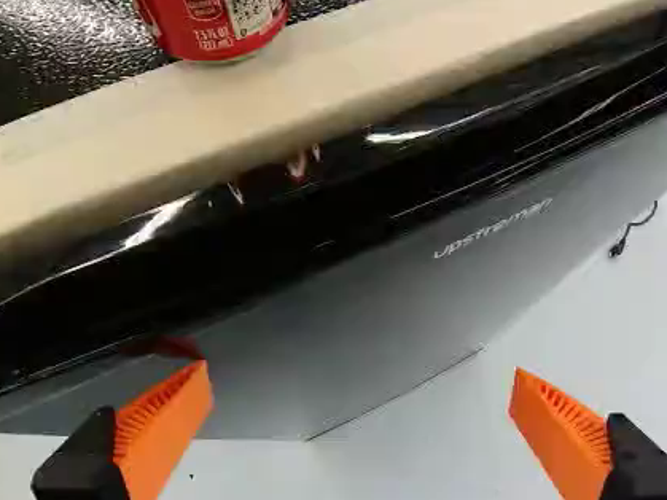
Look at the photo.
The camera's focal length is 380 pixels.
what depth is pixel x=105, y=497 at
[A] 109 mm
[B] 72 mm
A
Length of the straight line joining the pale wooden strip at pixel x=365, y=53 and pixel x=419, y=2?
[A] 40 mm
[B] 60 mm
A
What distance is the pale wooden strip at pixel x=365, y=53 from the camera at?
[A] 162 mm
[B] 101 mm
A
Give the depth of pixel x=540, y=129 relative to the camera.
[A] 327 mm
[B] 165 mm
B
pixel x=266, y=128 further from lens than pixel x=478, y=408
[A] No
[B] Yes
A
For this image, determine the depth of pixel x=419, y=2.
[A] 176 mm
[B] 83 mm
A
